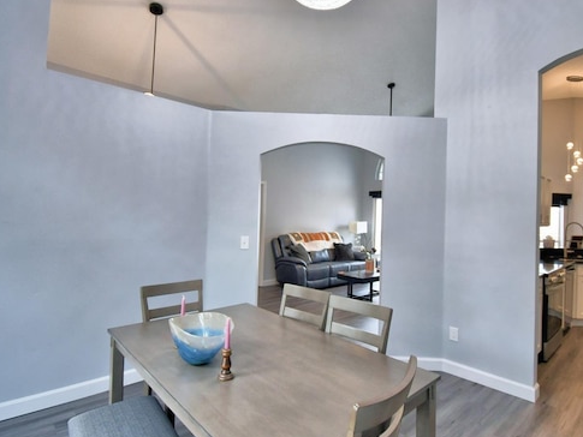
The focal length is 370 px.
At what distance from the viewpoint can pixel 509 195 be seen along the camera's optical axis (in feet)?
9.26

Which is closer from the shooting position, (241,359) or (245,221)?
(241,359)

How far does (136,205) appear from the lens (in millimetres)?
2971

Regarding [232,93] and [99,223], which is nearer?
[99,223]

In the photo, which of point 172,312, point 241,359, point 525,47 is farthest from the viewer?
point 525,47

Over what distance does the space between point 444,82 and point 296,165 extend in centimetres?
498

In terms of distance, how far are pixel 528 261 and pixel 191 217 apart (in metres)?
2.76

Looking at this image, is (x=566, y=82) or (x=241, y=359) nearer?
(x=241, y=359)

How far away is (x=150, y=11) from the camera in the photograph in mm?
3969

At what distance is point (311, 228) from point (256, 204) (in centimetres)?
512

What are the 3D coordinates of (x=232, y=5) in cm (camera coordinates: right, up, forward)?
(-63, 232, 398)

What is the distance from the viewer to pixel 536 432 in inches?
90.1

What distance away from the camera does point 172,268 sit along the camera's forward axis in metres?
3.17

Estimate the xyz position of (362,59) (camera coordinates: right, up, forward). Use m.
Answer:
(0.99, 2.21, 4.98)

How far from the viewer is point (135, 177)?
2.95 metres

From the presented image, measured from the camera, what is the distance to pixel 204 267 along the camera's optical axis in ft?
11.0

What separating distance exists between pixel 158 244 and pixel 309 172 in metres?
5.60

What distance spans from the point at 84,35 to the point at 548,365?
5844 mm

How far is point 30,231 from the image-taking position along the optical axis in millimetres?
2540

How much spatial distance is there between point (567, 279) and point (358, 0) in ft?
13.4

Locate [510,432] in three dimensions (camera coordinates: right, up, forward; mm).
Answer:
(1409, -1377, 2298)

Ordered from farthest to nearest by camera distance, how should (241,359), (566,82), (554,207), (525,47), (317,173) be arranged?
(317,173), (554,207), (566,82), (525,47), (241,359)

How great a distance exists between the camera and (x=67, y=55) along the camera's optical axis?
4312 millimetres
